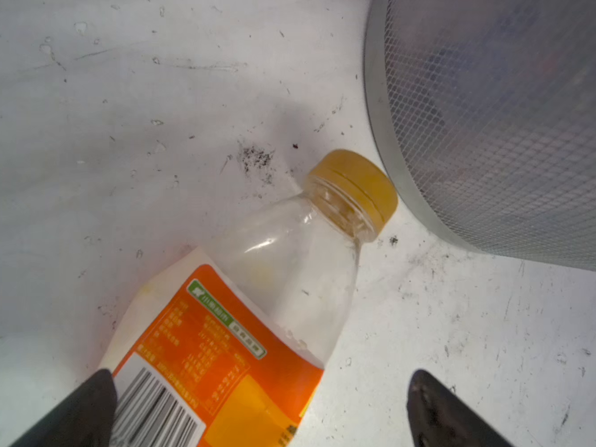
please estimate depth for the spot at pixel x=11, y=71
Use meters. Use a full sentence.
The range from the camera to the spot at pixel x=11, y=71 is 0.105 meters.
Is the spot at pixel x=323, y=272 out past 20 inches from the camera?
no
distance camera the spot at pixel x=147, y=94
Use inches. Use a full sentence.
Measured from the camera, the spot at pixel x=147, y=94 is 5.0 inches away.
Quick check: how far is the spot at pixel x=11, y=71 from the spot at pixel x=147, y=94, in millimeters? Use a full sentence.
The spot at pixel x=11, y=71 and the spot at pixel x=147, y=94 are 50 millimeters apart.
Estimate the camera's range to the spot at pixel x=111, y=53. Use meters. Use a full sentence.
The spot at pixel x=111, y=53 is at a depth of 0.121 meters.
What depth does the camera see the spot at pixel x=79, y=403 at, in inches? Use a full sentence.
Looking through the camera, the spot at pixel x=79, y=403 is about 2.9 inches away.
